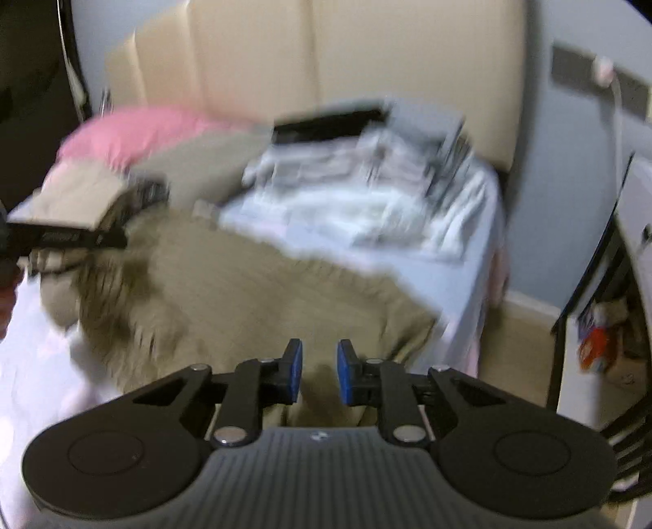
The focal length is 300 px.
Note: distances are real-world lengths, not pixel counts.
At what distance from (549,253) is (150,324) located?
0.838 meters

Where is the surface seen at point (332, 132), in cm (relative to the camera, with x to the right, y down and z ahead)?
(1.3, -16.0, 32.9)

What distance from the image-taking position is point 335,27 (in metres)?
0.508

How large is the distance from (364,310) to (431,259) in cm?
17.7

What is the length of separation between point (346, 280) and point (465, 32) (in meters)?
0.531

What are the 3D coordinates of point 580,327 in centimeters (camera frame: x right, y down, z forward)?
(71.7, 15.8, 60.9)

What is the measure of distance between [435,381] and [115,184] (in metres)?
0.469

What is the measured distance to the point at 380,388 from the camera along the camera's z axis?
0.080 meters

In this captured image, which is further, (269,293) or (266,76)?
(266,76)

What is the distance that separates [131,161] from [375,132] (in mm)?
587

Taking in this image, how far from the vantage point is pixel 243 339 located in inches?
7.76

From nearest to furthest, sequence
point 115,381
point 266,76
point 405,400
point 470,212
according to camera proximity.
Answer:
point 405,400, point 115,381, point 470,212, point 266,76

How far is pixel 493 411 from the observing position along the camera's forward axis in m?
0.058

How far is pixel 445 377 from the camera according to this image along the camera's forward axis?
8.2 cm

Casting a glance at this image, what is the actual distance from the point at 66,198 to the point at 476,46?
0.743 metres

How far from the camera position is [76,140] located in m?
0.724

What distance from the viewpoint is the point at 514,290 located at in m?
0.757

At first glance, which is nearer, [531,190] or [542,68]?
[542,68]

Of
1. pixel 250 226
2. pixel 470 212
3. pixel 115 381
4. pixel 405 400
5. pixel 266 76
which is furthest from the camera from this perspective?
pixel 266 76

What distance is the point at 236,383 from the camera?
0.077m

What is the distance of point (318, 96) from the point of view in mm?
655

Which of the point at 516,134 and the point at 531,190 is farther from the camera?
the point at 531,190

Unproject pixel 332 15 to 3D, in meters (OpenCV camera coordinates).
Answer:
(0.024, -0.554, 0.490)
